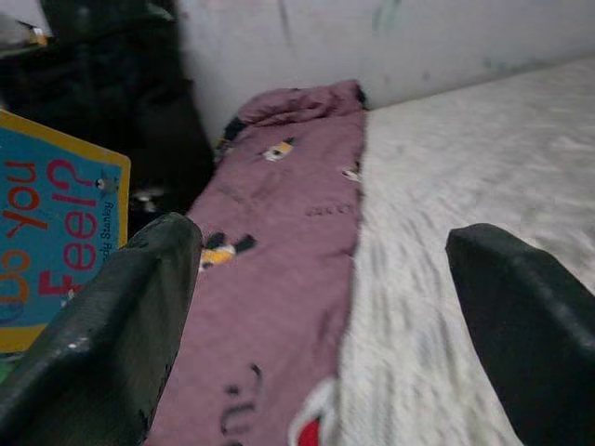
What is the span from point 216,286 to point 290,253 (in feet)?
0.455

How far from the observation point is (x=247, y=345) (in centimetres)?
50.0

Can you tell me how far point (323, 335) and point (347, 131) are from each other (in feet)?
2.324

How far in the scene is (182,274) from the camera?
8.6cm

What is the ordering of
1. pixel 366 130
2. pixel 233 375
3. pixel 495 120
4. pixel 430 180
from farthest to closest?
1. pixel 366 130
2. pixel 495 120
3. pixel 430 180
4. pixel 233 375

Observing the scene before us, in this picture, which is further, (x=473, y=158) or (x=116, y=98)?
(x=116, y=98)

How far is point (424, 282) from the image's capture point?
53.4 centimetres

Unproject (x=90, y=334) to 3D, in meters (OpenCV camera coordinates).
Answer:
(-0.030, 0.016, 0.054)

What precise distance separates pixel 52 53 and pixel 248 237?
676 mm

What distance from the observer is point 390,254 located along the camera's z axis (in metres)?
0.610

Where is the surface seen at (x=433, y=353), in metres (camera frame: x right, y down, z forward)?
(0.155, 0.154, 0.436)

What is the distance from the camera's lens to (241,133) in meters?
1.296

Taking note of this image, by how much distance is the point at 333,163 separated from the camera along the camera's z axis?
0.902m

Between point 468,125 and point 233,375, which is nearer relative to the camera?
point 233,375

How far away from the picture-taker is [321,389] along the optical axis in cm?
41.2

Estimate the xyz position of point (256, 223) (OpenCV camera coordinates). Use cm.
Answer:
(-8.9, 0.7, 78.7)

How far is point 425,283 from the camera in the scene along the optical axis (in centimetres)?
53.2

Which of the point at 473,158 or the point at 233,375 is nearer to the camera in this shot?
the point at 233,375

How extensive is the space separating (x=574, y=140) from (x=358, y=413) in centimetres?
68.9

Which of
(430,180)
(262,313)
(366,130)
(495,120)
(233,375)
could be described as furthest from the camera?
(366,130)

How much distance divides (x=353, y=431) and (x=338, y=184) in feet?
1.692

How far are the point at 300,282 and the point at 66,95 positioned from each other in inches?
31.83

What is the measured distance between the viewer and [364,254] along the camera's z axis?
2.065ft
